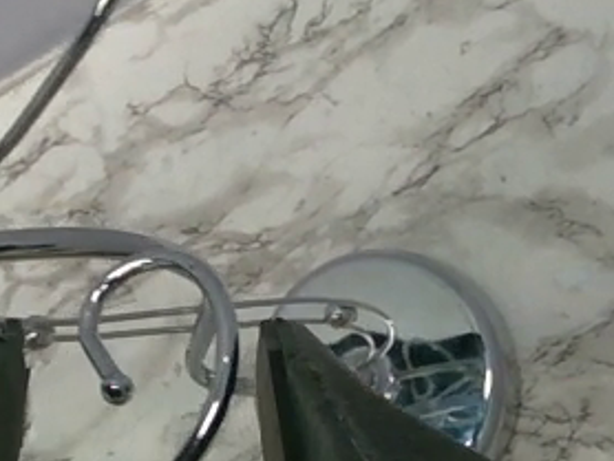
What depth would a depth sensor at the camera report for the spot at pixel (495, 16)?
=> 51.4 cm.
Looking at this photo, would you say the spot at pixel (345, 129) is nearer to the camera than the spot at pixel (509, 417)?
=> No.
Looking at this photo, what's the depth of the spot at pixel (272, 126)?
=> 57.0 cm.
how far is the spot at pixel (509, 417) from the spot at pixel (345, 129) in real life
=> 19.6 cm.
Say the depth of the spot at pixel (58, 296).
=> 62.4 cm.
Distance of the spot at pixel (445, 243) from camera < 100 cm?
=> Yes.
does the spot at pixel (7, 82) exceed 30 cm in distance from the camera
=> Yes.
